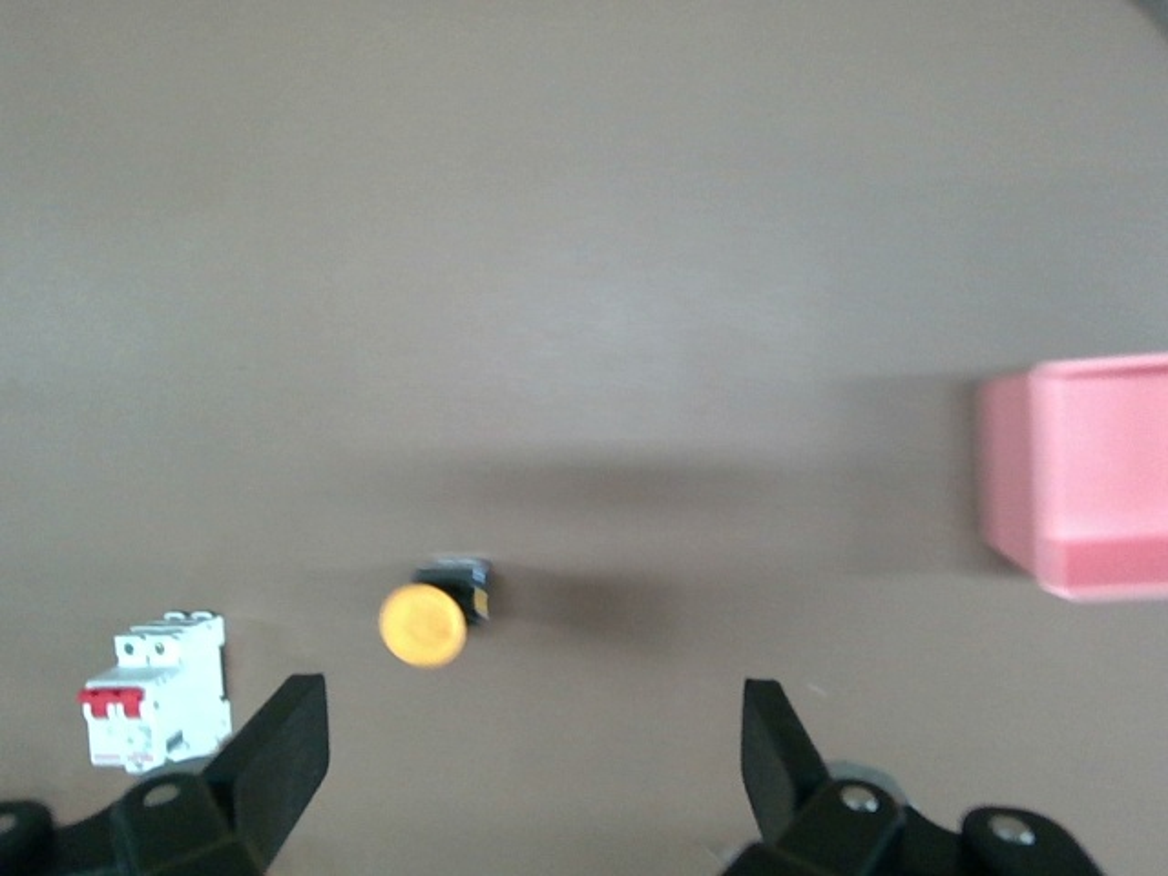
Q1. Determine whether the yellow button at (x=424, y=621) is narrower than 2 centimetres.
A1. no

